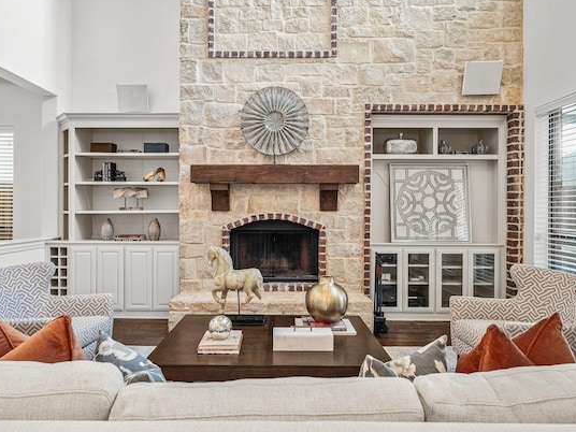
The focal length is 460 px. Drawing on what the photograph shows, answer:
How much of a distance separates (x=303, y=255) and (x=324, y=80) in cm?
178

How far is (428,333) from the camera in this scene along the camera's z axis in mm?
4292

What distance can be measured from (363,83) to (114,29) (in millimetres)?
3023

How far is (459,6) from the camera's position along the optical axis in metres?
4.60

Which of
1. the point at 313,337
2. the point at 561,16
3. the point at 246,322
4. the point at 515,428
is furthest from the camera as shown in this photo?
the point at 561,16

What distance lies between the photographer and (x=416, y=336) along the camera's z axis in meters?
4.18

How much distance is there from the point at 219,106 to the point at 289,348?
2.89 metres

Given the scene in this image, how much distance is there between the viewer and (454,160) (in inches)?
191

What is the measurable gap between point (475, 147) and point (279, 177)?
6.96 ft

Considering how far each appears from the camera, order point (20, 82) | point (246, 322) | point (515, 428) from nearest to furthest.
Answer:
point (515, 428) → point (246, 322) → point (20, 82)

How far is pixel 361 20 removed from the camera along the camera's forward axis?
459 cm

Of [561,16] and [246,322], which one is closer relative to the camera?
[246,322]

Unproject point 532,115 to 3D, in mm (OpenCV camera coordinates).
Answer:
(2313, -952, 4411)

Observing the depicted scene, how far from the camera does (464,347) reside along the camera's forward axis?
2.84 meters

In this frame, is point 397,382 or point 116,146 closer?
point 397,382

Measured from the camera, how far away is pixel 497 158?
15.6ft

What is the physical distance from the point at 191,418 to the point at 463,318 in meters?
2.53

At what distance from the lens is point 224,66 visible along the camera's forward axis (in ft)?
15.0

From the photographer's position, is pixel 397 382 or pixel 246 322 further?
pixel 246 322

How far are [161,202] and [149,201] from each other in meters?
0.14

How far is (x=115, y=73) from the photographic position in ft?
17.7

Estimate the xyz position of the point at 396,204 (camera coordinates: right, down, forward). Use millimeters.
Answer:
(1125, -118, 4838)

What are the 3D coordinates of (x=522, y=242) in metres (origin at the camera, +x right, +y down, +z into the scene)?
(2.29, 0.26, 4.55)
